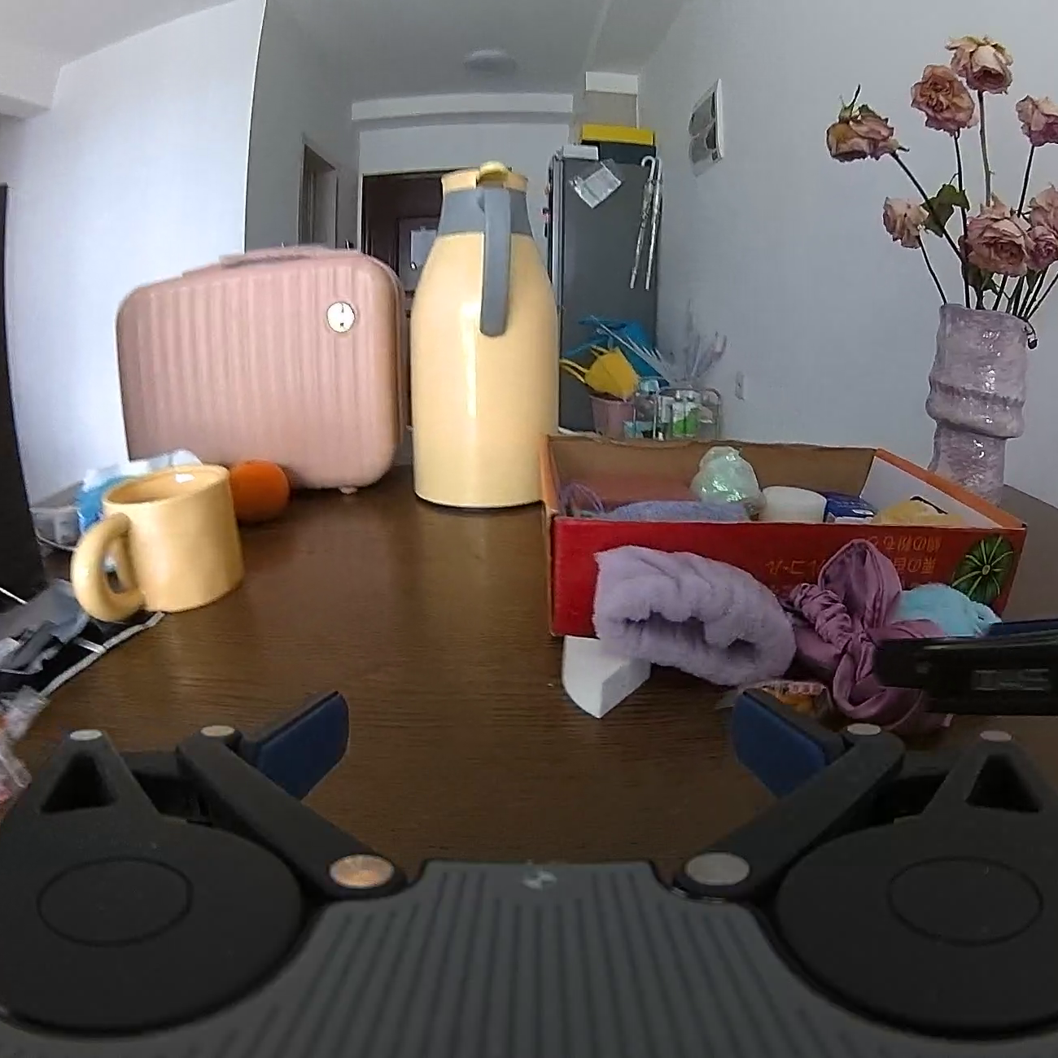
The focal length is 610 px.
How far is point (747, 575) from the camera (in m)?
0.294
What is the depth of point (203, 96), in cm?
193.6
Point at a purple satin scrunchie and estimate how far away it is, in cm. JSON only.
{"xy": [856, 636], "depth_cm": 25.8}
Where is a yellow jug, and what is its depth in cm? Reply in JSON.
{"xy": [486, 357], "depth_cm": 49.6}
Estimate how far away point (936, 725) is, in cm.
23.5
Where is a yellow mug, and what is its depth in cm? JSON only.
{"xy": [168, 540], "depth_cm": 33.2}
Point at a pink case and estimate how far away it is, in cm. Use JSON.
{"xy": [262, 373], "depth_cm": 52.1}
